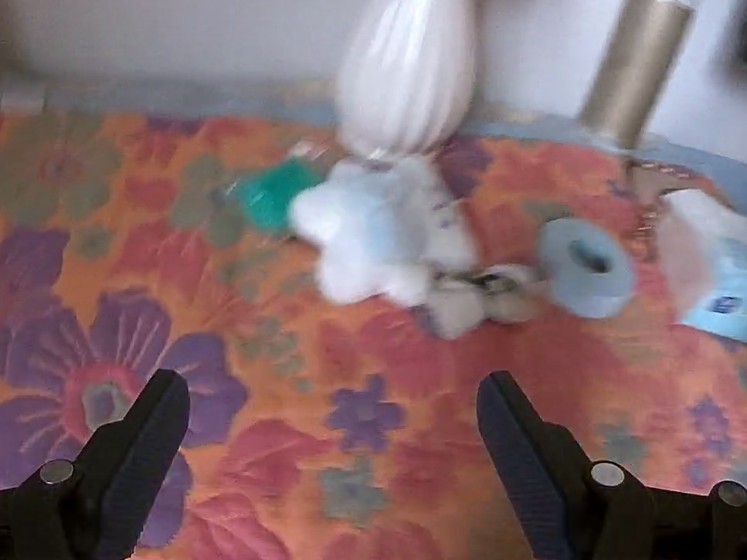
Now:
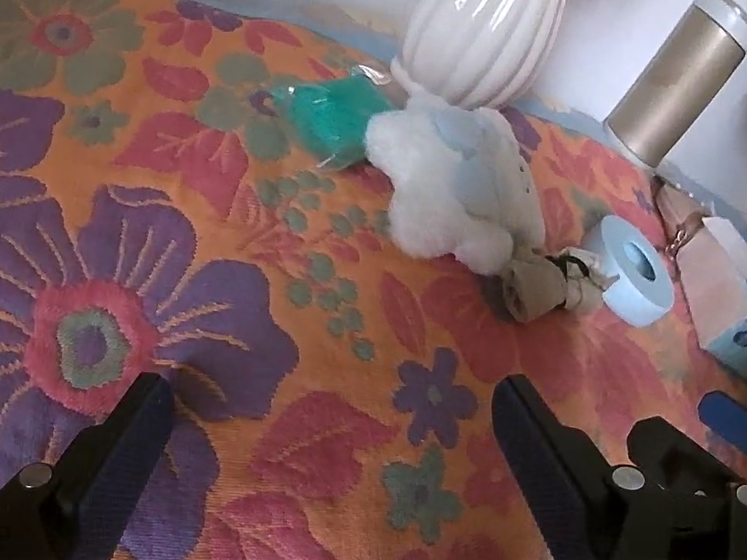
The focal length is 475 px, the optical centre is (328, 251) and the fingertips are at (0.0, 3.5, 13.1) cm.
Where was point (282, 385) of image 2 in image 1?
[237, 418]
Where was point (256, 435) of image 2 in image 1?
[219, 454]
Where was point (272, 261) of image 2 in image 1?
[229, 328]
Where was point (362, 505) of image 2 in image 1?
[301, 500]
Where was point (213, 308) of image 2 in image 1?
[185, 369]
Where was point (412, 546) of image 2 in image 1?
[344, 530]
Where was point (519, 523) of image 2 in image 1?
[448, 512]
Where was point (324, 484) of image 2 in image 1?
[271, 486]
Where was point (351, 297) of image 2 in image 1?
[293, 345]
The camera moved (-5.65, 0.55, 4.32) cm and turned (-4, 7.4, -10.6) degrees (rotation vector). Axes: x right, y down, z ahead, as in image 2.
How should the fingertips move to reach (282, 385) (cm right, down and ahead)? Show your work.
In image 1: (237, 418)
Lens distortion: small
Without the rotation = (237, 418) rotated by (4, -7.4, 10.6) degrees = (147, 362)
Shift in x = 147 − 282 = -135 px
Pixels from centre = 147 − 328 = -181 px
Depth = (focal length × move right − pixels from centre × move ahead) / shift = (475 × (-5.65) − (-181) × 4.32) / (-135) = (-2683.75 − (-781.92)) / (-135) = -1901.83 / (-135) = 14.1 cm
Right of the camera = (x − centre x) × depth / focal length = (282 − 328) × 14.1 / 475 = -1.4 cm
Down from the camera = (y − centre y) × depth / focal length = (385 − 251) × 14.1 / 475 = 4.0 cm
Offset = (right, down, depth) − fingertips = (-1.4, 4.0, 14.1) − (0.0, 3.5, 13.1) = (-1.4, 0.5, 1.0) cm
Between the fingers? maybe
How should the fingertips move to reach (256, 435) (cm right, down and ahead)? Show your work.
In image 1: (219, 454)
Lens distortion: too large to triangulate
Depth ≈ 12.2 cm
Right of the camera ≈ -2.0 cm
Down from the camera ≈ 5.0 cm
Offset = (right, down, depth) − fingertips = (-2.0, 5.0, 12.2) − (0.0, 3.5, 13.1) = (-2.0, 1.5, -0.9) cm
Between the fingers? maybe
